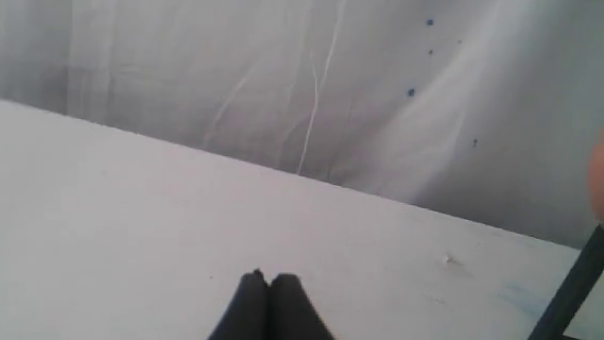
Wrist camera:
Please say whether the mug located at (596, 180) lies to the right of the robot's hand. Answer yes or no.
=> yes
What's the along-axis gap between the gripper tips and the mug located at (596, 180)? I need it in millimetres.
=> around 225 mm
